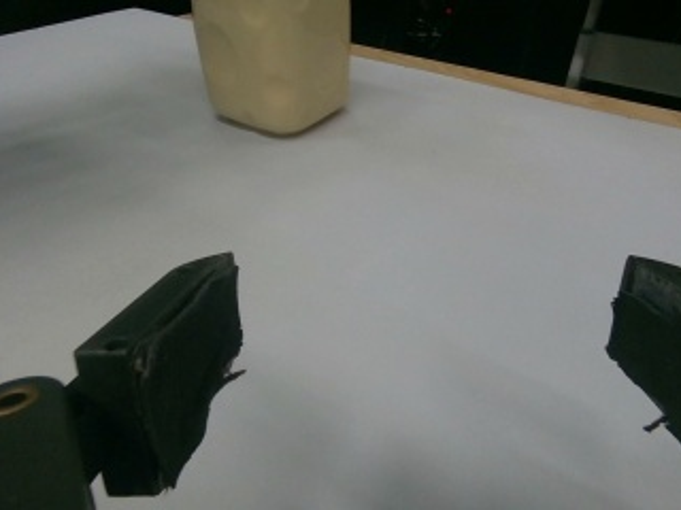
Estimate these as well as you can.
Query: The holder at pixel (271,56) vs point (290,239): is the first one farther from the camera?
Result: Yes
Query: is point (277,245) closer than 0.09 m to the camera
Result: No
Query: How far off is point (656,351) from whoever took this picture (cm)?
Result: About 7.6 cm
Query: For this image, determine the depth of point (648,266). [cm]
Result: About 7.9 cm
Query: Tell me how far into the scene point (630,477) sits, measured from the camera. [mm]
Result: About 137 mm
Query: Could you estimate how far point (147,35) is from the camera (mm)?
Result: About 515 mm
